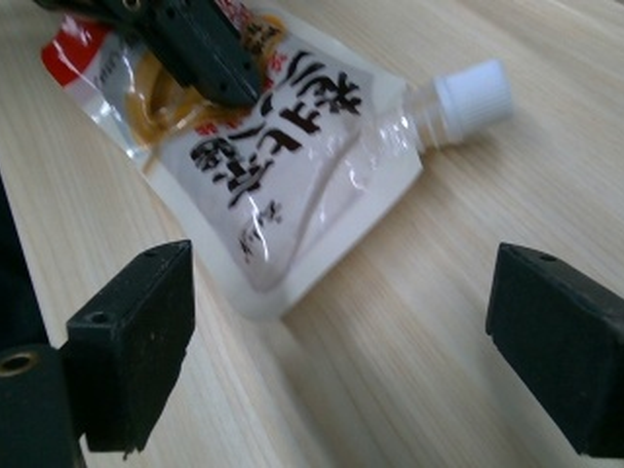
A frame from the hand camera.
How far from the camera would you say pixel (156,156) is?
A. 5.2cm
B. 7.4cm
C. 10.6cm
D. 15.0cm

D

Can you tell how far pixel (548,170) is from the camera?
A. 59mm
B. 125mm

B

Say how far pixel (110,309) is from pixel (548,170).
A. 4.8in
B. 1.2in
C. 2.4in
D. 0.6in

A

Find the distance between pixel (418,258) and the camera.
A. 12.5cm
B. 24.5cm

A

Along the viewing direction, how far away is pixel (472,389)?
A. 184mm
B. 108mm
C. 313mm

B

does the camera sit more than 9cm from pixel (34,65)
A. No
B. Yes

B

